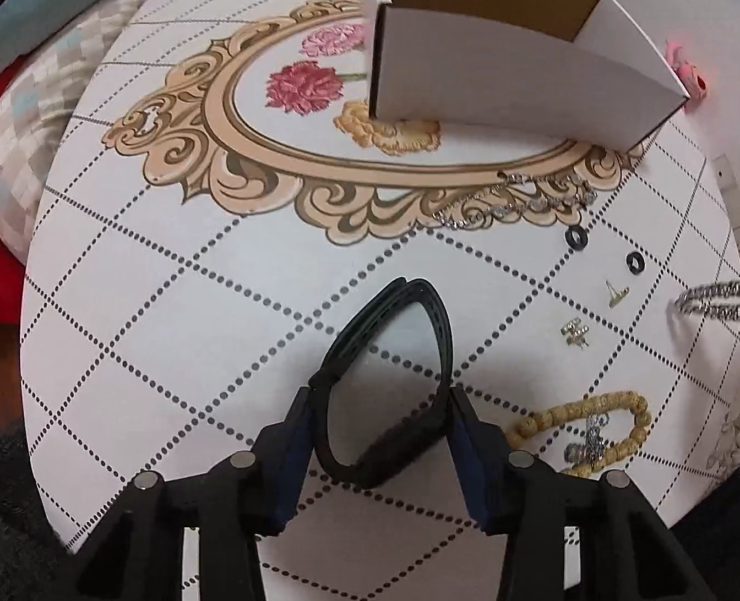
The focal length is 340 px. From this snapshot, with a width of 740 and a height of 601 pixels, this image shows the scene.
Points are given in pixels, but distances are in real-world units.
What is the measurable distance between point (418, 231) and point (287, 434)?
3.89 inches

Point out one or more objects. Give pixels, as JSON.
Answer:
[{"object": "black looped band", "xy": [394, 373]}]

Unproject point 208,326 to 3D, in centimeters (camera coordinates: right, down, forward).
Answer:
(-6.9, 1.1, 13.3)

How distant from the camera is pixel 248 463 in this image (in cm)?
7.6

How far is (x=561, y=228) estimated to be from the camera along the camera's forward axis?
0.150 metres

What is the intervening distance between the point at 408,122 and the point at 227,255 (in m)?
0.111

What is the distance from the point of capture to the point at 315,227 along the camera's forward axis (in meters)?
0.143

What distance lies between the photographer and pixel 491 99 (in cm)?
13.9

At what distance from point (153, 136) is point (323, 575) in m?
0.245

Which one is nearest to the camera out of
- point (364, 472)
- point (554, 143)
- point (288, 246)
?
point (364, 472)

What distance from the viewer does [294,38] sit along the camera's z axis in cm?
16.8

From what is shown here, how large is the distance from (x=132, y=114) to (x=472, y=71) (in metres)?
0.202

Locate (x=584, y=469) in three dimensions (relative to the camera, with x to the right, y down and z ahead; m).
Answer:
(0.104, 0.082, 0.125)

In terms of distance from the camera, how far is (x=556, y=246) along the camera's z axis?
148 mm

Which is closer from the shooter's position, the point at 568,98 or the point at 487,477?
the point at 487,477

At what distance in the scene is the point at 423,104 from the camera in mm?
146

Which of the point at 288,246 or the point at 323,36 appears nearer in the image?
the point at 288,246

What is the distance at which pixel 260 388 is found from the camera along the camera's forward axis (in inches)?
5.09
